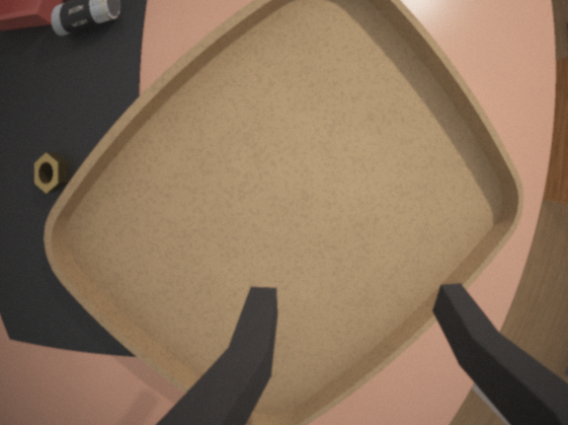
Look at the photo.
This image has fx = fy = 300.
Between the spot at pixel [302, 328] and the nut seen at [44, 173], the distance is 23.4 cm.
Between the battery seen at [86, 11] and the tray seen at [289, 195], the distance is 20.2 cm.
Between the spot at pixel [337, 185] and the spot at pixel [431, 420], the distance is 30.2 cm.
Between the spot at pixel [315, 19] and the spot at pixel [167, 393], the distance is 32.9 cm.
Between the spot at pixel [157, 123] and the spot at pixel [95, 198], the distance is 7.1 cm.
